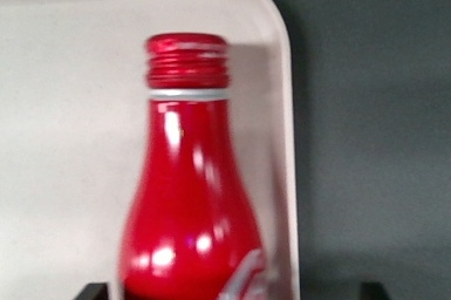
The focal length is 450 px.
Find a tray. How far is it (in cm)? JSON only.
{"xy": [12, 91], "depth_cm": 18.7}
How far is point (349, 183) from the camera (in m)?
0.184
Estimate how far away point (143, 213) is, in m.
0.143
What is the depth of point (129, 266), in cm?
14.2
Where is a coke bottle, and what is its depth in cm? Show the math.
Pixel: (191, 250)
Opposite edges: (125, 226), (255, 226)
Apparent size = 255 - 125 = 130 px
True size ≈ 4.3 cm
Depth = focal length * true size / apparent size = 450 * 4.3 / 130 = 14.9 cm
